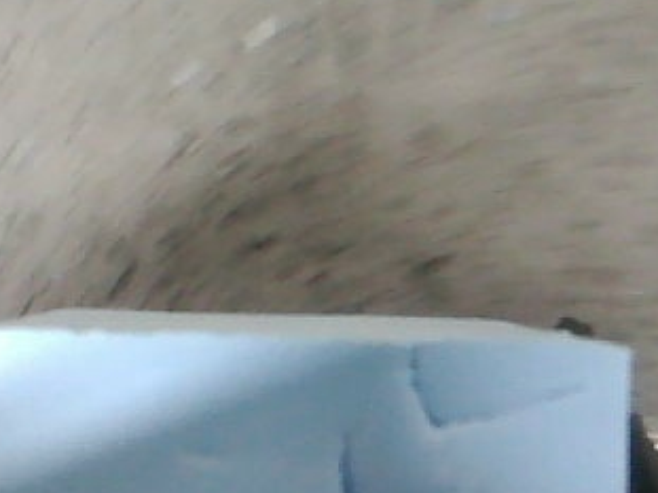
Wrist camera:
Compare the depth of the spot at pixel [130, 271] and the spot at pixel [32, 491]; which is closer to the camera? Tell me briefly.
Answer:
The spot at pixel [32, 491], it seems.
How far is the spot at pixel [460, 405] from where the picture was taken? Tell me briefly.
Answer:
91 millimetres.
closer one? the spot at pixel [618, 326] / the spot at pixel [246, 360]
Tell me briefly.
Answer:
Looks like the spot at pixel [246, 360].
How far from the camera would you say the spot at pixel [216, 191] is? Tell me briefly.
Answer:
Approximately 199 millimetres.
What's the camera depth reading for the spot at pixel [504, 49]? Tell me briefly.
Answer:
The depth is 196 millimetres.
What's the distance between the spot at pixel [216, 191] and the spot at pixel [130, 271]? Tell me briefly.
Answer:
Roughly 23 millimetres in a straight line.
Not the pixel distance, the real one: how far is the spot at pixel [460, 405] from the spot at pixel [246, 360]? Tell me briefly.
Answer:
That's roughly 19 millimetres.
